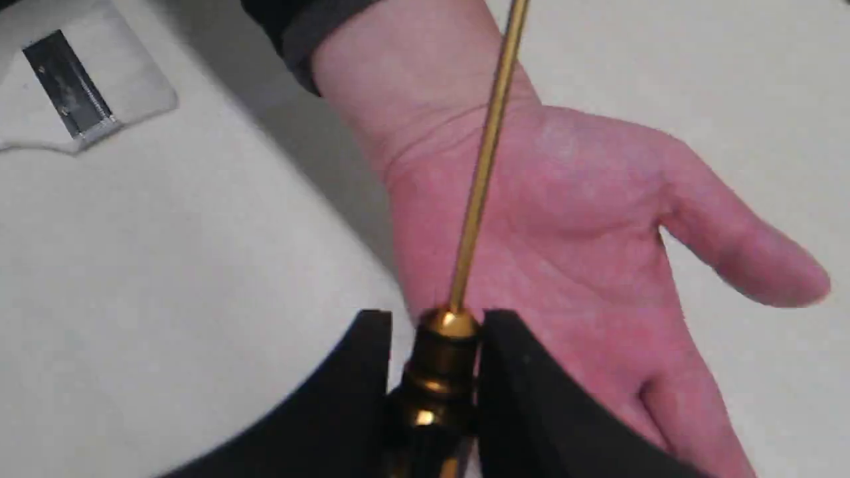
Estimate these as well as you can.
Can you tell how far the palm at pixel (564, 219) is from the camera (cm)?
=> 17.3 centimetres
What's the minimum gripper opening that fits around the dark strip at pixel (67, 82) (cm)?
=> 2.8 centimetres
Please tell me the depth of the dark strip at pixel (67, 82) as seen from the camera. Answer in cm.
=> 38.9 centimetres
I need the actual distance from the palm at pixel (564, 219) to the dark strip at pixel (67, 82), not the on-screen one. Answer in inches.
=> 14.2 inches
